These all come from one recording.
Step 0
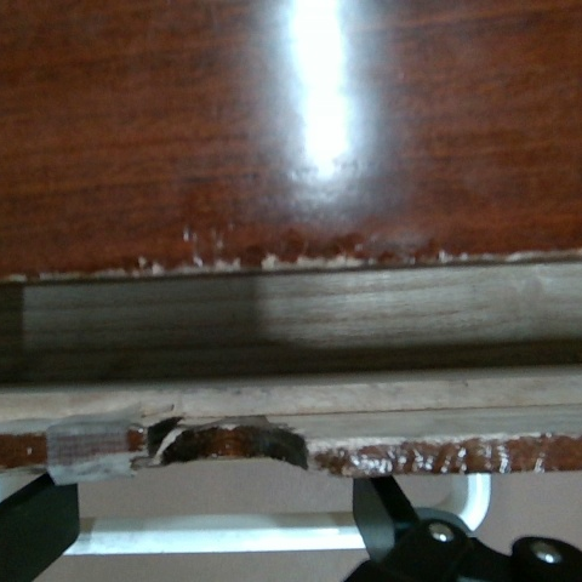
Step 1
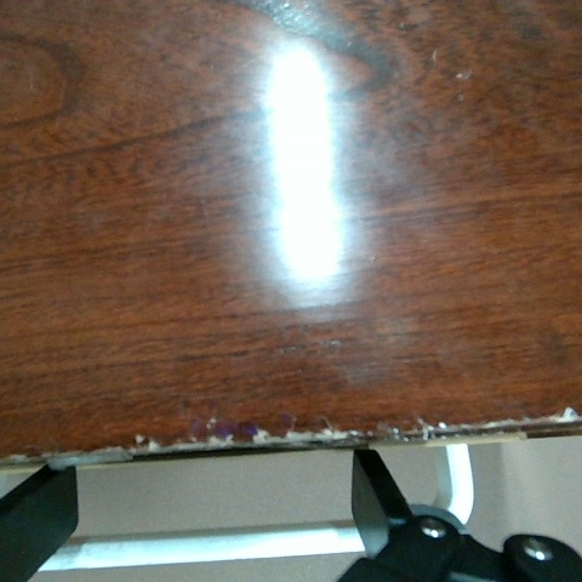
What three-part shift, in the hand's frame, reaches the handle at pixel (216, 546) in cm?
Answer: right 0.2, down 1.7, back 1.5
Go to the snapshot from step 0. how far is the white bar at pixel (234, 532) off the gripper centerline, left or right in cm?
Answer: right 0.7
